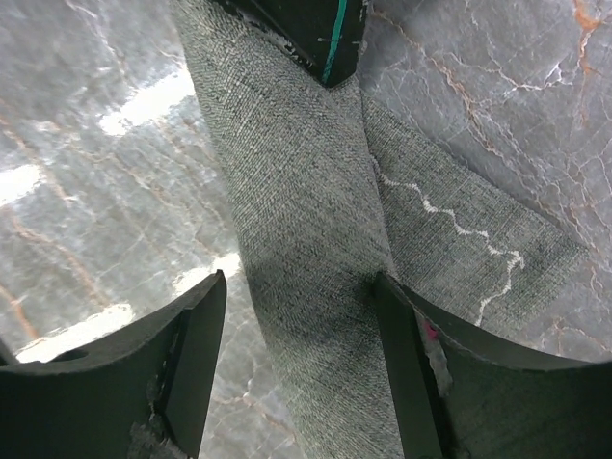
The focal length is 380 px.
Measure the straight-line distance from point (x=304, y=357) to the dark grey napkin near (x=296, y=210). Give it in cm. 6.0
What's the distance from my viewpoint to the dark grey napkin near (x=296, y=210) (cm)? 14.2
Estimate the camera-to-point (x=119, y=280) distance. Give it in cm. 17.8
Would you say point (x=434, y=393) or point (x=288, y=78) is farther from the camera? point (x=288, y=78)
